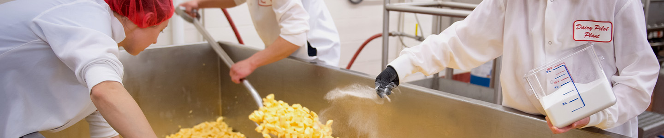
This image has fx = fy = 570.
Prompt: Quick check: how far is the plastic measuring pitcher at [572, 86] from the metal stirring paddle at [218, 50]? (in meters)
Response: 1.50m

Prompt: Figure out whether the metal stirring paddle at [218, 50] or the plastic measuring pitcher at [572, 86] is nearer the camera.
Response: the plastic measuring pitcher

